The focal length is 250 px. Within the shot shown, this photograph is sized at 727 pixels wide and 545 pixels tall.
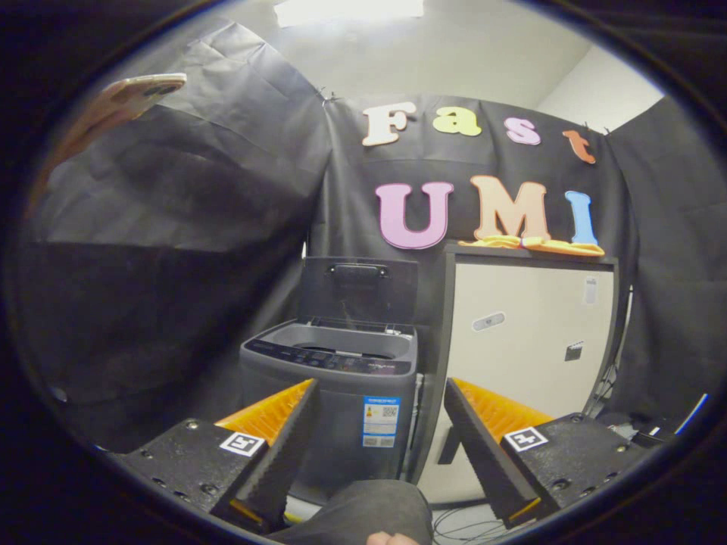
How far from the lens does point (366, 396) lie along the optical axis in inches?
14.77

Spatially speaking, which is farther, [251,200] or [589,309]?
[251,200]

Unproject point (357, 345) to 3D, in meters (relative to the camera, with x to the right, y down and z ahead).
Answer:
(-0.020, 0.230, 0.657)

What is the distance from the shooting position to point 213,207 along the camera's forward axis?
494 mm

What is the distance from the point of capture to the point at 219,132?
43.8 cm

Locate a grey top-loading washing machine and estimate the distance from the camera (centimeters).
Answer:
[329,386], 38.4 centimeters

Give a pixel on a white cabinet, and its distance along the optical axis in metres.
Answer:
(531, 340), 0.323 metres

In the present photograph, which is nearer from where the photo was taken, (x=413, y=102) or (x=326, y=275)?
(x=326, y=275)

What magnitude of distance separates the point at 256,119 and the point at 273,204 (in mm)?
326

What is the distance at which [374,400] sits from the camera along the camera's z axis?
374 mm

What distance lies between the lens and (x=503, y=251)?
335 millimetres

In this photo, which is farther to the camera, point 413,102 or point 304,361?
point 413,102

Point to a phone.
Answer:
(132, 94)

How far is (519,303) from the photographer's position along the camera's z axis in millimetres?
330

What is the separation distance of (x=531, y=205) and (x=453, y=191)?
1.070 feet

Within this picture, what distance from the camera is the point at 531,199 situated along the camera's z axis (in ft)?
2.563

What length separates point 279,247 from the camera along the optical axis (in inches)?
30.27

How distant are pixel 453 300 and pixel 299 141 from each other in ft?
2.719

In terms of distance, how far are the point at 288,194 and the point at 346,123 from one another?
0.597 meters

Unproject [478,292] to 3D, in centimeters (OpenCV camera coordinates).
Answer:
(17.4, 3.4, 34.5)
